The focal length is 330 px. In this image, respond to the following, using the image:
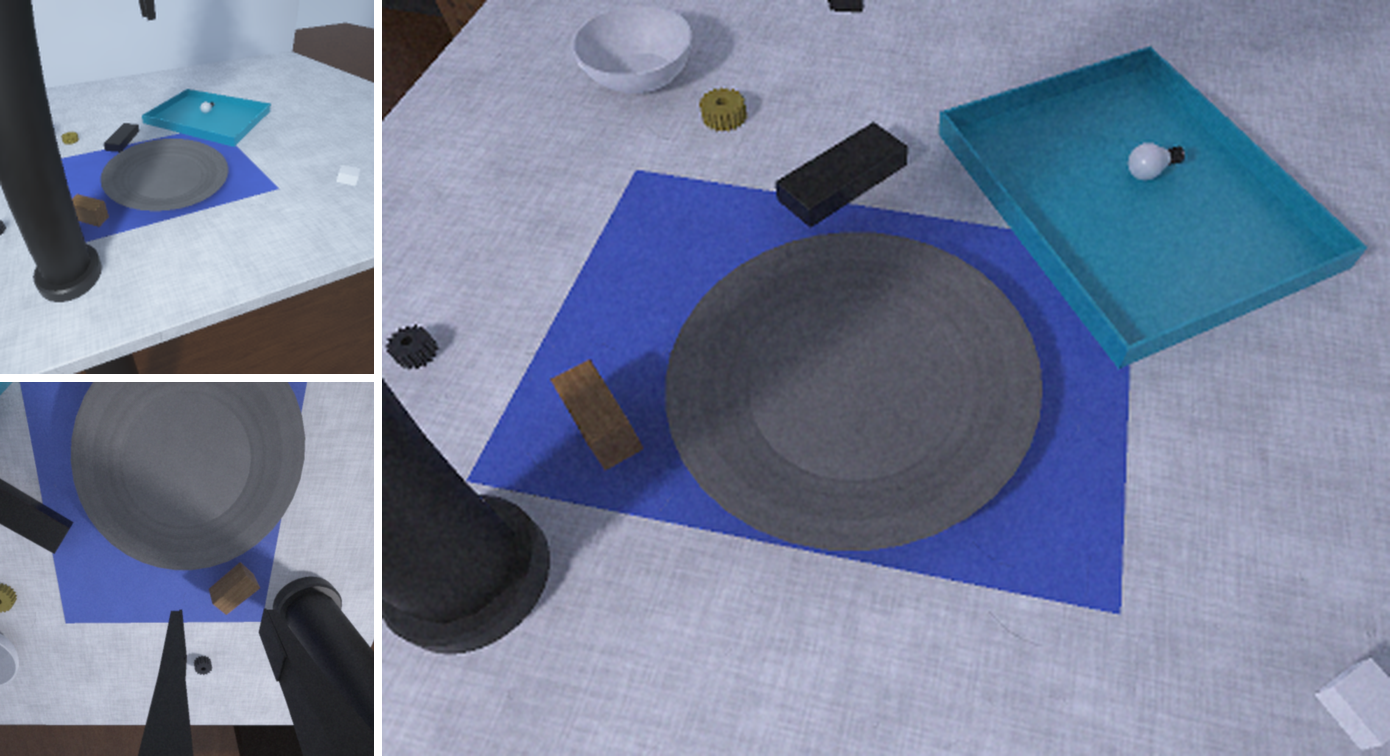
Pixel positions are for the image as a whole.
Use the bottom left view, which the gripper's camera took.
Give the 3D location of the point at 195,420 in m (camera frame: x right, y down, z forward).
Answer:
(0.009, -0.158, 0.350)

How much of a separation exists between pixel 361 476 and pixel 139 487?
25.9 centimetres

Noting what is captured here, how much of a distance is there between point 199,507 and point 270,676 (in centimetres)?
32.6

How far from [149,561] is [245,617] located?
175 mm

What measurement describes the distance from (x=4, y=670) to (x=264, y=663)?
414 millimetres

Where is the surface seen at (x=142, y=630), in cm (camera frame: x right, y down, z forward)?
(-6.8, 9.4, 49.3)

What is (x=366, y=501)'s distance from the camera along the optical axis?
417 mm

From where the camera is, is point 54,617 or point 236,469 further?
point 54,617

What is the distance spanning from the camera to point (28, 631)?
1.573 ft

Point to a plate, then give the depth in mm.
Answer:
[187,466], 373 mm

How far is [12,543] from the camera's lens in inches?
16.02

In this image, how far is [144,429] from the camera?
34.9 cm

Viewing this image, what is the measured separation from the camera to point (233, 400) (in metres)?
0.341

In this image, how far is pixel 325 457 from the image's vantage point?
0.386 meters

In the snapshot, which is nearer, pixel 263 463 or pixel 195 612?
pixel 263 463

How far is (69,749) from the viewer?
188.7 cm

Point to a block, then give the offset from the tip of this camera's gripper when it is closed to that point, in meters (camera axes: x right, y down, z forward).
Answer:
(233, 589), offset (0.045, 0.005, 0.293)

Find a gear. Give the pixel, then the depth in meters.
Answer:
[0, 598], 0.427 meters

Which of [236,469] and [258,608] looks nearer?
[236,469]

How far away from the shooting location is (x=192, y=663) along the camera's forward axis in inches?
21.04
